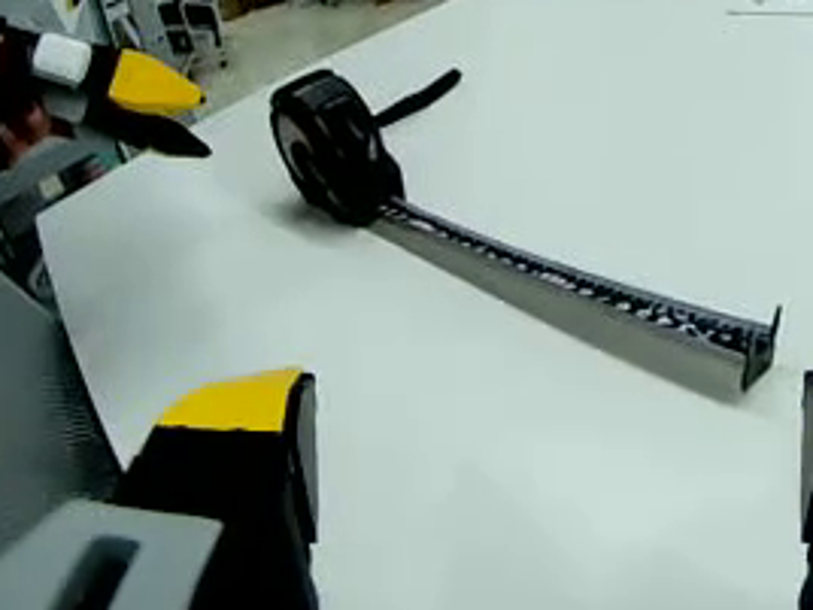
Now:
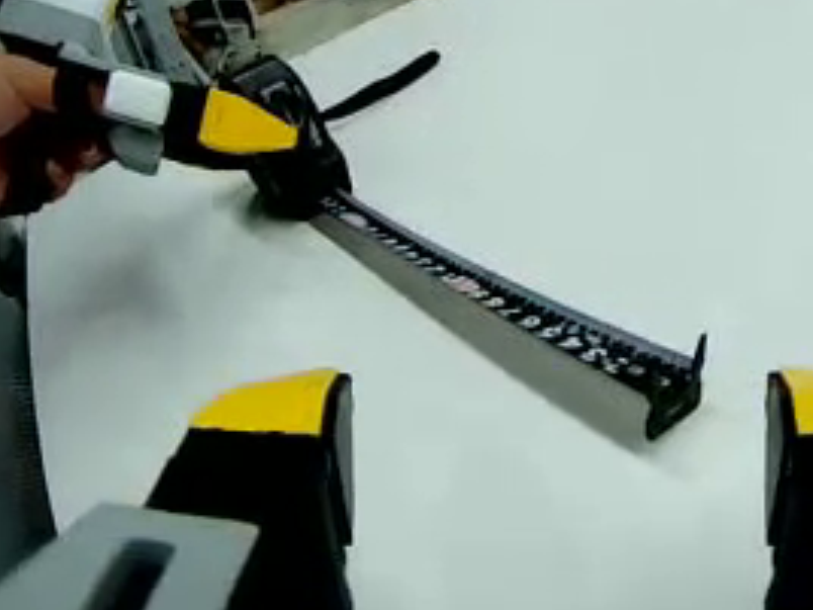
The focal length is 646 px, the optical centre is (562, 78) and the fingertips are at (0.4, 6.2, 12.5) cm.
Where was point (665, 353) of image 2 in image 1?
[746, 323]
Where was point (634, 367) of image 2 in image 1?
[722, 336]
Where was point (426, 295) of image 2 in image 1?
[509, 290]
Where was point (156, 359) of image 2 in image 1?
[208, 351]
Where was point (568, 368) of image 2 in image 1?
[661, 342]
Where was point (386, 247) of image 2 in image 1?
[460, 249]
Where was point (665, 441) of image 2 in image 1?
[755, 395]
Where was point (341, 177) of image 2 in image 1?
[396, 186]
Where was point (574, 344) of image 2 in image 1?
[666, 322]
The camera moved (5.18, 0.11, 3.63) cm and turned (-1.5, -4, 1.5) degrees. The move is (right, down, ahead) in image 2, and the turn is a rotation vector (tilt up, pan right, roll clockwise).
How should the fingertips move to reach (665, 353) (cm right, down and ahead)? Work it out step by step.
In image 1: (746, 323)
Lens distortion: too large to triangulate
Depth ≈ 16.7 cm
Right of the camera ≈ 2.9 cm
Down from the camera ≈ 7.7 cm
Offset = (right, down, depth) - fingertips = (2.9, 7.7, 16.7) - (0.4, 6.2, 12.5) = (2.5, 1.5, 4.2) cm
Between the fingers? no
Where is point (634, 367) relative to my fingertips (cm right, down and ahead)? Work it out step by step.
In image 1: (722, 336)
Lens distortion: too large to triangulate
Depth ≈ 16.5 cm
Right of the camera ≈ 2.0 cm
Down from the camera ≈ 8.0 cm
Offset = (right, down, depth) - fingertips = (2.0, 8.0, 16.5) - (0.4, 6.2, 12.5) = (1.6, 1.8, 4.0) cm
Between the fingers? no
